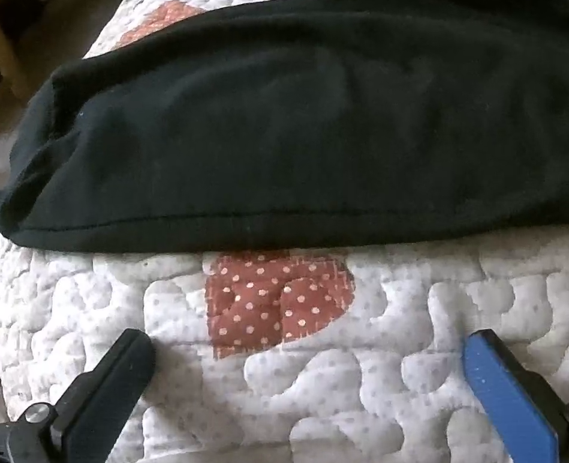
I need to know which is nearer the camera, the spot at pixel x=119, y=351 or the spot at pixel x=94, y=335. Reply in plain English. The spot at pixel x=119, y=351, I think.
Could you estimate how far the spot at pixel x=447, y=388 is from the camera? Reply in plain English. About 4.1 inches.
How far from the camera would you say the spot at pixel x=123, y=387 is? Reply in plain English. It's roughly 3.6 inches from the lens.
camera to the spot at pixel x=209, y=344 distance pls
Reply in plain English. 4.6 inches, roughly.
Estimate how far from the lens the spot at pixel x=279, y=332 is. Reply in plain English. Approximately 4.6 inches.
